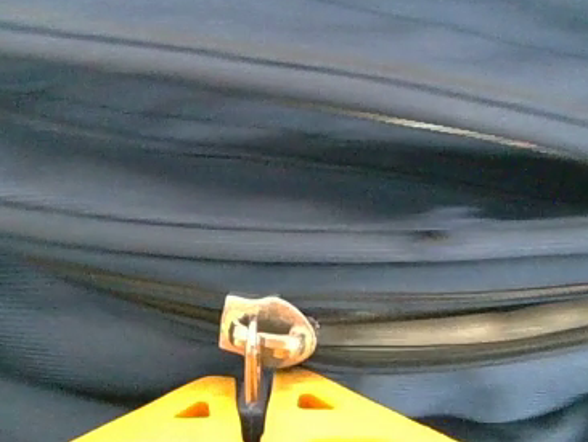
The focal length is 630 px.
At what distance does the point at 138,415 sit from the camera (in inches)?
3.10

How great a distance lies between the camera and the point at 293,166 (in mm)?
105

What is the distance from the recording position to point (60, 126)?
0.308ft

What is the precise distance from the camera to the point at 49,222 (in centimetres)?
9.2
